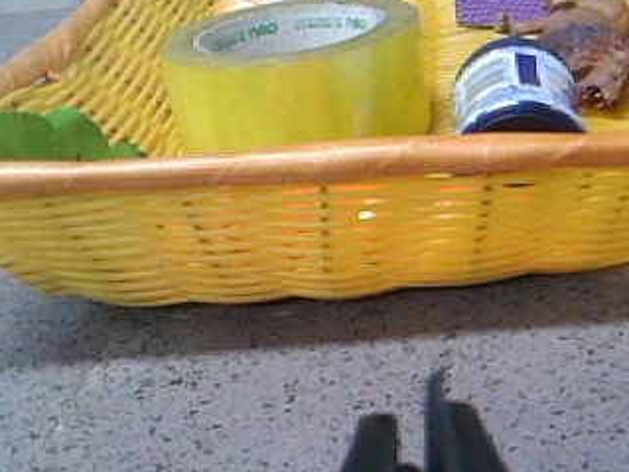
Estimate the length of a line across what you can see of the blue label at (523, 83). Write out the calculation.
Physical span ~ 4.4 cm
Edge pixels: (454, 85), (574, 83)
Apparent span = sqrt((574 - 454)**2 + (85 - 83)**2) = 120 px
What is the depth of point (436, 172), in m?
0.26
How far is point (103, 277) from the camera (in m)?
0.30
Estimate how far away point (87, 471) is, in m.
0.25
